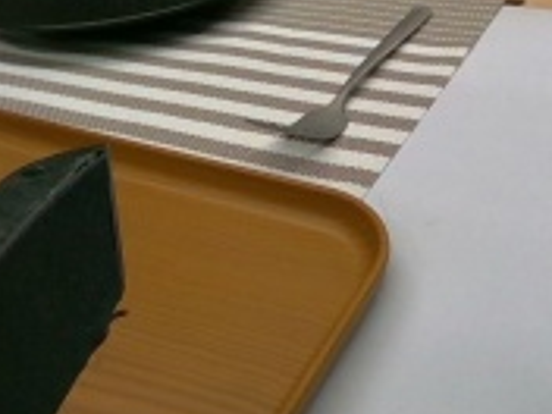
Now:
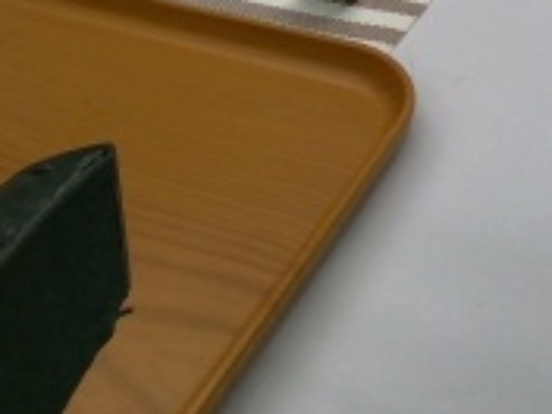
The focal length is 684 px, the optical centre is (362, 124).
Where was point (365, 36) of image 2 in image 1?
[340, 178]
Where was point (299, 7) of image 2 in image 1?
[277, 148]
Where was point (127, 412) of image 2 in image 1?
out of view
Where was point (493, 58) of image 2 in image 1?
[464, 198]
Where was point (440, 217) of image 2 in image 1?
[416, 368]
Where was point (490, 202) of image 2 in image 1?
[464, 350]
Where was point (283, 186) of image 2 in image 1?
[262, 338]
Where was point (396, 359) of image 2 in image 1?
out of view
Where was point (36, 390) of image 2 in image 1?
on the gripper
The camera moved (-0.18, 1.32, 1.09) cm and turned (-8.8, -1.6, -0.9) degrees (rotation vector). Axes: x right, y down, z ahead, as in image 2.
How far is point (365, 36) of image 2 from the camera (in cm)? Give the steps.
Same point in image 1: (340, 178)
Lens distortion: small
Without the rotation = (340, 178) rotated by (8.8, 1.6, 0.9) degrees = (359, 73)
Parallax in y = 73 - 36 = 37 px
Pixels from centre = 73 - 124 = -51 px
Depth = (focal length * move down - pixels from centre * move ahead) / parallax = (684 * 1.32 - (-51) * 1.09) / 37 = (902.88 - (-55.59)) / 37 = 958.47 / 37 = 25.9 cm
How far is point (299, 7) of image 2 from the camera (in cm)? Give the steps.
Same point in image 1: (277, 148)
Lens distortion: small
Without the rotation = (277, 148) rotated by (8.8, 1.6, 0.9) degrees = (296, 41)
Parallax in y = 41 - 7 = 34 px
Pixels from centre = 41 - 124 = -83 px
Depth = (focal length * move down - pixels from centre * move ahead) / parallax = (684 * 1.32 - (-83) * 1.09) / 34 = (902.88 - (-90.47)) / 34 = 993.35 / 34 = 29.2 cm
